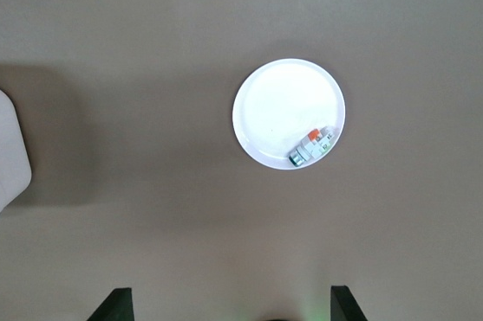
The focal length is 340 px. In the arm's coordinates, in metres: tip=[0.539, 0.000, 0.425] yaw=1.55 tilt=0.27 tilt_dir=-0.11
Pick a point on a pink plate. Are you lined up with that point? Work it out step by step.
Pink plate: at (289, 113)
Where the gripper would land: (251, 111)
Error right in the image ≈ 0.064 m
Error up in the image ≈ -0.005 m
Image right, in the arm's axes = (cos(yaw), sin(yaw)) = (cos(1.55), sin(1.55)) = (0.021, 1.000)
Image up, in the arm's axes = (-sin(yaw), cos(yaw)) = (-1.000, 0.021)
Move = error right × image right + error up × image up = 0.064 × (0.021, 1.000) + (-0.005) × (-1.000, 0.021) = (0.006, 0.064) m
Target = tip + move = (0.539, 0.000) + (0.006, 0.064) = (0.545, 0.064) m
Length of the move = √(0.006² + 0.064²) = 0.064 m
Lined up (within 0.02 m)? 0.064 ≥ 0.02, so no
